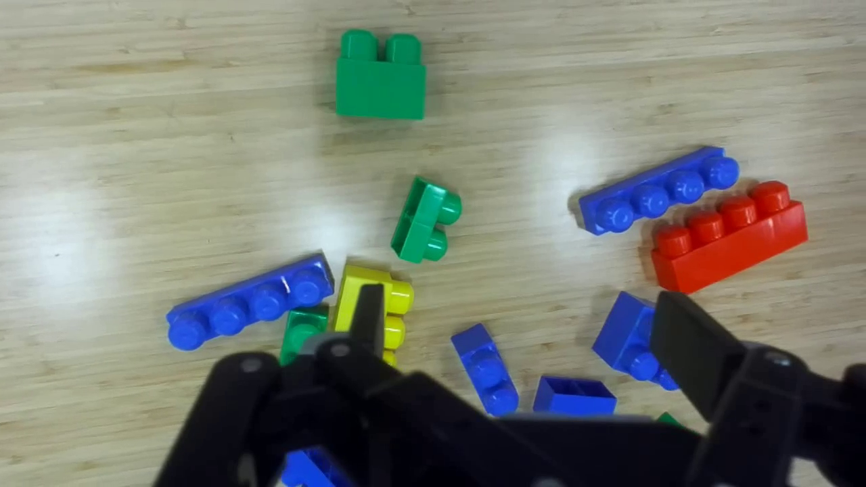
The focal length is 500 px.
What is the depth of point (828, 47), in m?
0.432
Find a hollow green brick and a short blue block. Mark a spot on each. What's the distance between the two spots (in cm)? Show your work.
Hollow green brick: at (380, 82), depth ≈ 35.3 cm
Short blue block: at (473, 342), depth ≈ 42.7 cm
Gap in the image plane ≈ 21.3 cm
Depth gap = 42.7 - 35.3 = 7.4 cm
Distance = √(gap in the image plane² + depth gap²) = √(21.3² + 7.4²) = 22.5 cm
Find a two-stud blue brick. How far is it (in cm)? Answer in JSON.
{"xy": [620, 345], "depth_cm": 44.3}
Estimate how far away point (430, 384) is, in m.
0.096
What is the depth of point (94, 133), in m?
0.363
